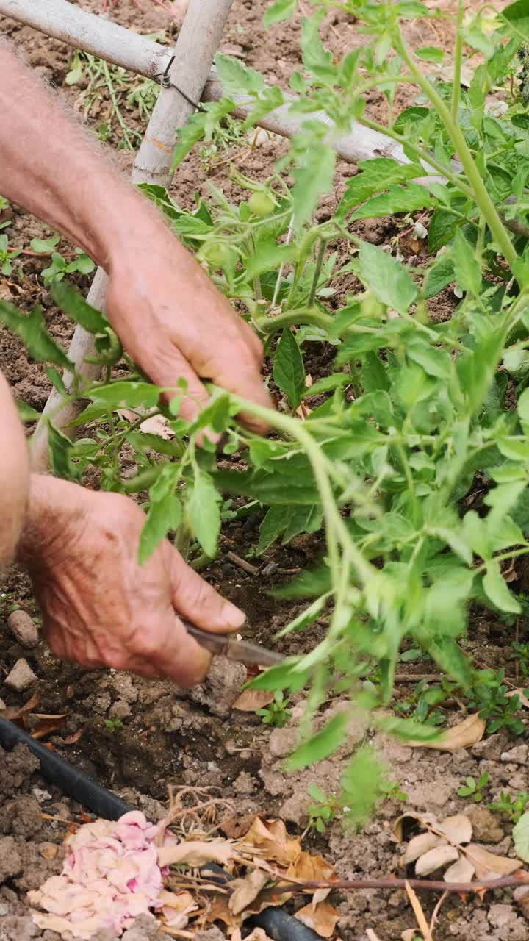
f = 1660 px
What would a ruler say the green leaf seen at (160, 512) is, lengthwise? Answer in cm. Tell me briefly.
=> It comes to about 6.1 centimetres.
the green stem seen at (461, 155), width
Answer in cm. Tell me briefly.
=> Somewhere near 0.8 centimetres.
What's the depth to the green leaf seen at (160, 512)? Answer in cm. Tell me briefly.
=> I'd say 96.7 centimetres.
